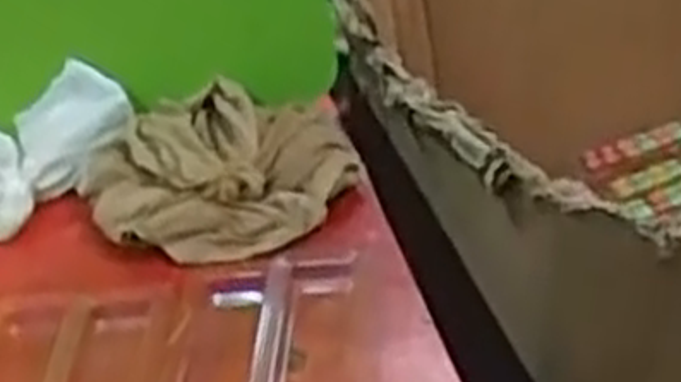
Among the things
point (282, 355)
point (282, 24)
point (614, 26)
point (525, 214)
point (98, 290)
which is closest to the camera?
point (282, 355)

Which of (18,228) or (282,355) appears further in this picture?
(18,228)

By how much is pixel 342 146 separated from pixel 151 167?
94mm

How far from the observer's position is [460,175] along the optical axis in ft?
2.581

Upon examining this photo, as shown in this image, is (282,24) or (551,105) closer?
(282,24)

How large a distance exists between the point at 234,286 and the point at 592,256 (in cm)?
22.7

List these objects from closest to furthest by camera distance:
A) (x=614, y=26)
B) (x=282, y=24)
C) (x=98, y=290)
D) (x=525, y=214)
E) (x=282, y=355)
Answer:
(x=282, y=355) → (x=98, y=290) → (x=525, y=214) → (x=282, y=24) → (x=614, y=26)

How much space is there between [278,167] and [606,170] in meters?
0.535

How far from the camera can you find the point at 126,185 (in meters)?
0.644

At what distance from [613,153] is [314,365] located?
624mm

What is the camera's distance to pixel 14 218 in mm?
651

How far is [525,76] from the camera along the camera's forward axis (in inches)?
48.90

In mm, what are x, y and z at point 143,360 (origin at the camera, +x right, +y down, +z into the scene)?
(-83, 71, 555)

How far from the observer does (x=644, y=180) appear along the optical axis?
1093mm

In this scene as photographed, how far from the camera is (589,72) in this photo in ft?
4.034

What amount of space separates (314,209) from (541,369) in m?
0.238

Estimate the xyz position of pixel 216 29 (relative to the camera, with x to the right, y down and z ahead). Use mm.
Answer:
(-80, -105, 857)

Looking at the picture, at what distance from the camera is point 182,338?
0.559m

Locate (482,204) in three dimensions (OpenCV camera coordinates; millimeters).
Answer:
(84, 8, 760)

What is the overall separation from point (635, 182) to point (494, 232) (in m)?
0.378

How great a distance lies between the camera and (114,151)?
660 millimetres

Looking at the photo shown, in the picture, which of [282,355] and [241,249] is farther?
[241,249]

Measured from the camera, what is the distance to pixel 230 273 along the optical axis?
599 millimetres
